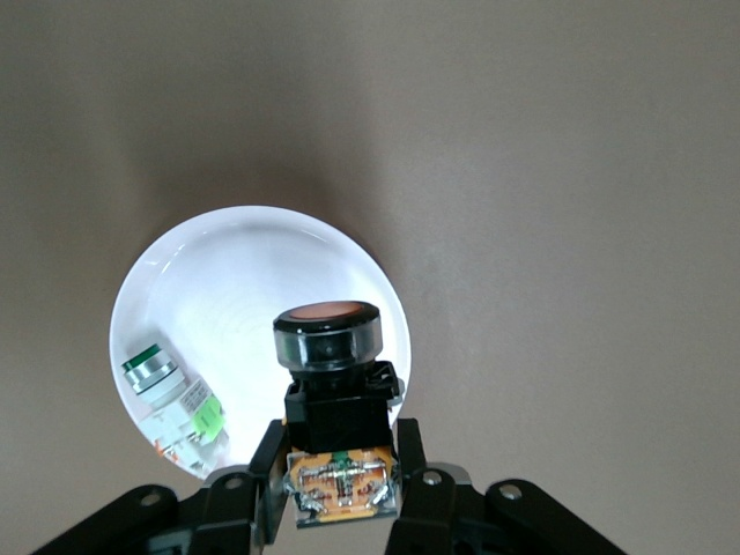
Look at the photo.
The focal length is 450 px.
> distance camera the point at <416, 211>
10.8 inches
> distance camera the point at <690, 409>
11.9 inches
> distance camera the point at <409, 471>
4.8 inches
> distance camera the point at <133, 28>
10.0 inches
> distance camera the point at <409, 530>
3.5 inches
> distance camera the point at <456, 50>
10.2 inches
